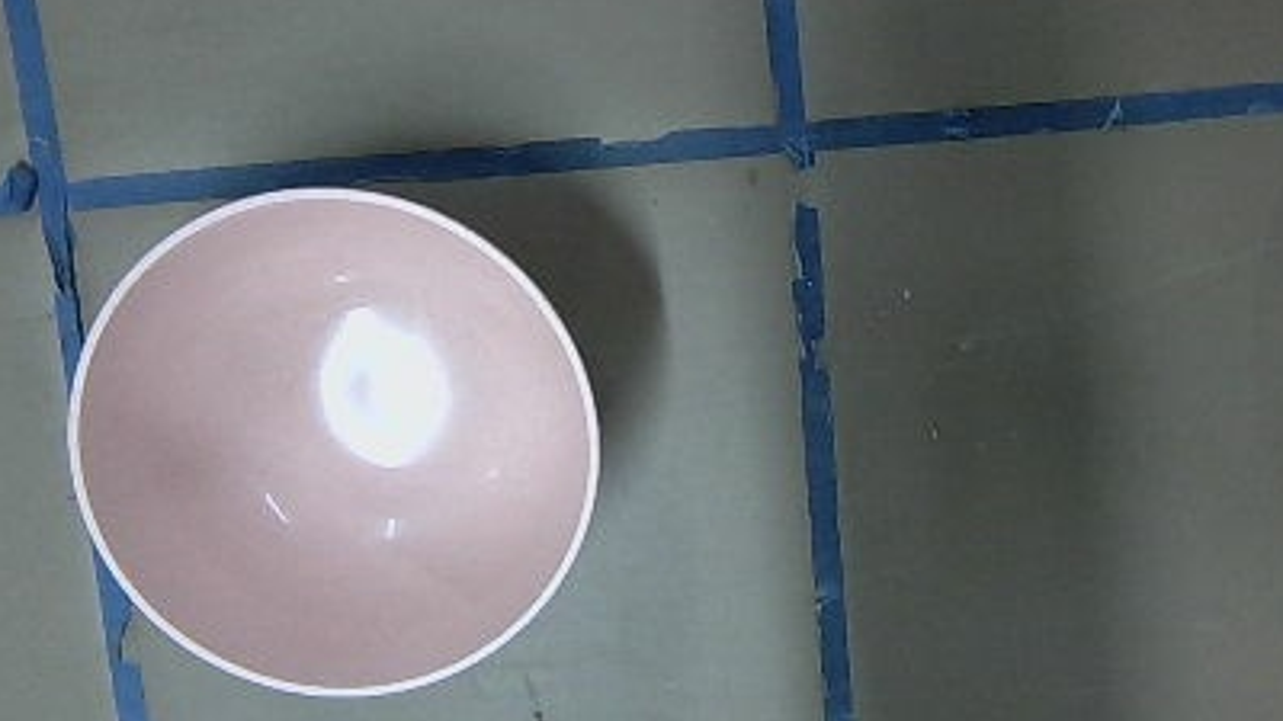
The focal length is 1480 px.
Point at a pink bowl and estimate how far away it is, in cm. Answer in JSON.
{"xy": [335, 408], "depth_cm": 47.7}
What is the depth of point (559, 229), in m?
0.48
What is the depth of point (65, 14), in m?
0.46
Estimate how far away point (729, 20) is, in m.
0.47
